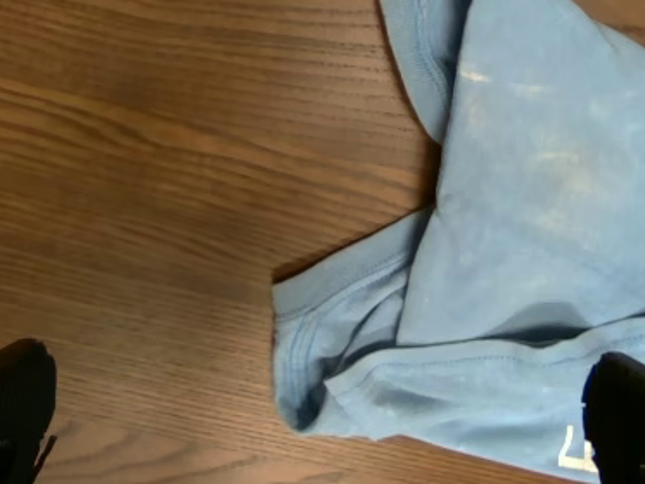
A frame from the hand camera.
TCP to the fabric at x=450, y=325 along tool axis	5.3 inches.
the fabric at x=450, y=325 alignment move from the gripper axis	Right by 2.3 inches / down by 4.2 inches.
